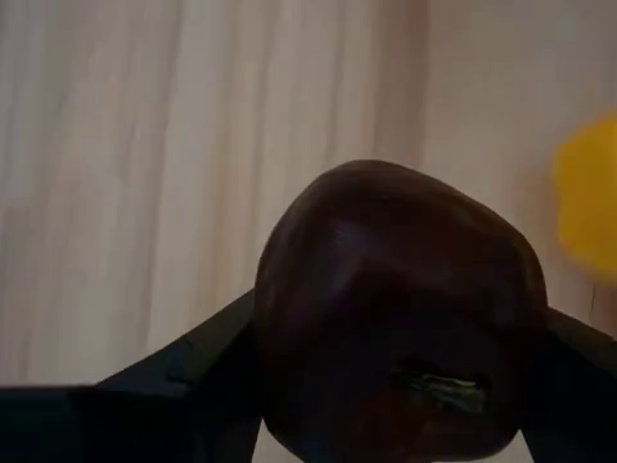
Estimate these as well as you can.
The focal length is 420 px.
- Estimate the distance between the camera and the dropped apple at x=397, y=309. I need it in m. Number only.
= 0.067
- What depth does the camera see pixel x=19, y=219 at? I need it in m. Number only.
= 0.251
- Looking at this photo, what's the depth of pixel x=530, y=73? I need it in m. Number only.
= 0.209
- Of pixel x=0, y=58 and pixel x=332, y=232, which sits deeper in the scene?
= pixel x=0, y=58
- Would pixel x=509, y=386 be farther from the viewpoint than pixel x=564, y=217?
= no
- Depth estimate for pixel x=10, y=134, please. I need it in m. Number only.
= 0.257
